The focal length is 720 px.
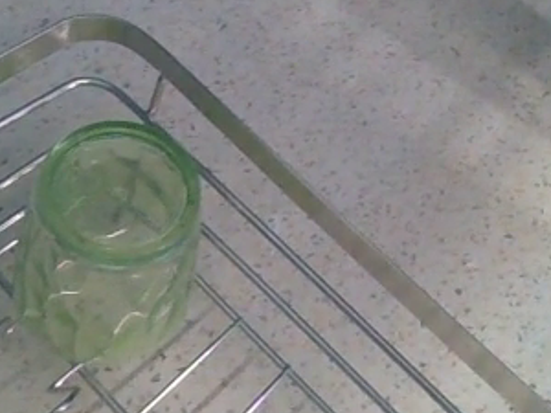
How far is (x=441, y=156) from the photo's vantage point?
414 millimetres

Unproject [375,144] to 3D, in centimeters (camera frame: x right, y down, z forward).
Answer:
(5.7, -3.6, 40.9)

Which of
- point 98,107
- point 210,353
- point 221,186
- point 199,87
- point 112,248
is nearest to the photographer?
point 112,248

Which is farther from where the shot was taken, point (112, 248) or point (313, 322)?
point (313, 322)

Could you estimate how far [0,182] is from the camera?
0.345 m

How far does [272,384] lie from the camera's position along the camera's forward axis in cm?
32.8

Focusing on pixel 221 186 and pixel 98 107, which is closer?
pixel 221 186

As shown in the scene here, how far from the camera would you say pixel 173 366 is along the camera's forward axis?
32.4 centimetres

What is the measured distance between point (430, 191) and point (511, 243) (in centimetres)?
5.3

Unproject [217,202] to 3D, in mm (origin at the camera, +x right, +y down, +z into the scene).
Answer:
(-29, -2, 368)

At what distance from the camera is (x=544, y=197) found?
1.370 feet

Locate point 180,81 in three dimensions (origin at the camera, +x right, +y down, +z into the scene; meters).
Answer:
(-0.035, -0.047, 0.265)

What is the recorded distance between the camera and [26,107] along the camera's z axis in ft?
1.181

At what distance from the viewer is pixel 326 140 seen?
402 millimetres

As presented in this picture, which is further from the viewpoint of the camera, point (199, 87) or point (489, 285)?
point (489, 285)

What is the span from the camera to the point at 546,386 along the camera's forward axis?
0.361 metres

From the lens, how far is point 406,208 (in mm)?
392

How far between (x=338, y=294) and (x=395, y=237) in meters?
0.048

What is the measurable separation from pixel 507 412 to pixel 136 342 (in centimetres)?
18.6

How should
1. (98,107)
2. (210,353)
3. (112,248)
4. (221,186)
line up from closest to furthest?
1. (112,248)
2. (210,353)
3. (221,186)
4. (98,107)

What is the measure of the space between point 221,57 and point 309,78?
0.175 ft

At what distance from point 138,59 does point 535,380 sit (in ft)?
0.886

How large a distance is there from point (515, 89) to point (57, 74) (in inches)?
11.10
